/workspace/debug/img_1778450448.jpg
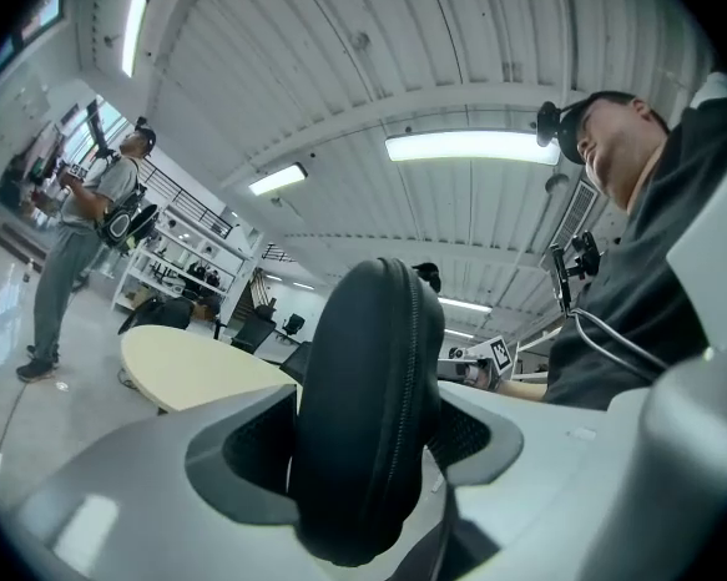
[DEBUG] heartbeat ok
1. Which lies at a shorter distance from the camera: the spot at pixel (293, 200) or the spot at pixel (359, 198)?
the spot at pixel (359, 198)
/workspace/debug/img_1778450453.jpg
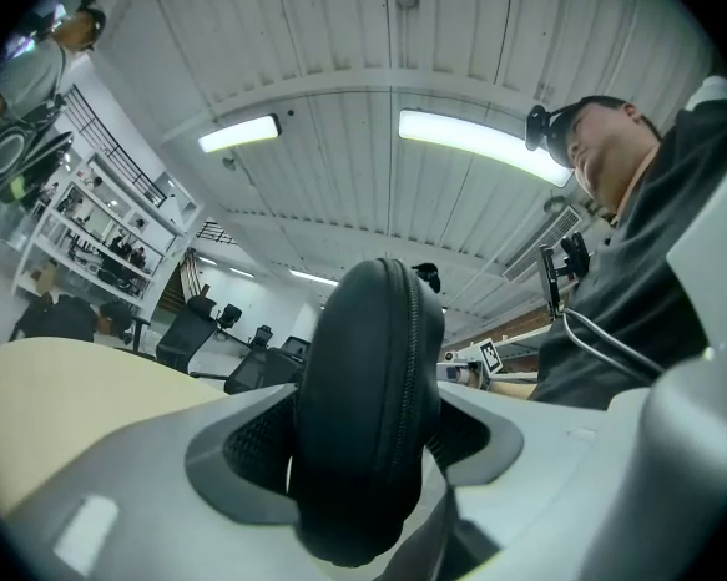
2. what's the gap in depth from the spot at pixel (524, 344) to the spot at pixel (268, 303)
3.55 m
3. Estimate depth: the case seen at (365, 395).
0.07 m
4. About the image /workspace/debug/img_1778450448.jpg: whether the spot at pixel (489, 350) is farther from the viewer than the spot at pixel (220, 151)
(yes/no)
no
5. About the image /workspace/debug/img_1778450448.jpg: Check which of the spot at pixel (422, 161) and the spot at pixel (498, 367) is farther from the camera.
the spot at pixel (422, 161)
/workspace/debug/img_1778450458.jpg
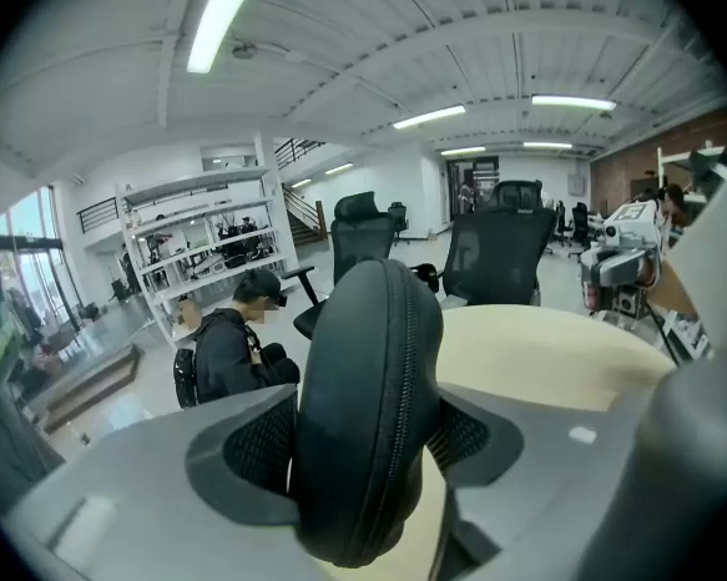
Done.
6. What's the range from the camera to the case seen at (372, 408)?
0.07 m
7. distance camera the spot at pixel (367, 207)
1.10 m
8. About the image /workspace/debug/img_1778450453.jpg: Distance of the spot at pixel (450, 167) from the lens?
1.49 m
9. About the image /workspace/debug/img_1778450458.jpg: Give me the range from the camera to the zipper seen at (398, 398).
0.07 m
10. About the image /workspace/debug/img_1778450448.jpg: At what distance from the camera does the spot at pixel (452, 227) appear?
2.31 m
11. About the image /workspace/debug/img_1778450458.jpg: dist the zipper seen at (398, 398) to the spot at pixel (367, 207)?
1.17 m
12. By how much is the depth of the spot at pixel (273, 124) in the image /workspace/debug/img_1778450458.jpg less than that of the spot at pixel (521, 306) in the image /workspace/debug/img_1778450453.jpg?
0.43 m
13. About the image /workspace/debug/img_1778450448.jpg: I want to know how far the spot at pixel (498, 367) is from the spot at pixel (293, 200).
3.49 m
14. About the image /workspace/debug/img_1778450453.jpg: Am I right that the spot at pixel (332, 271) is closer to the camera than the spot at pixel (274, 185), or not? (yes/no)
no
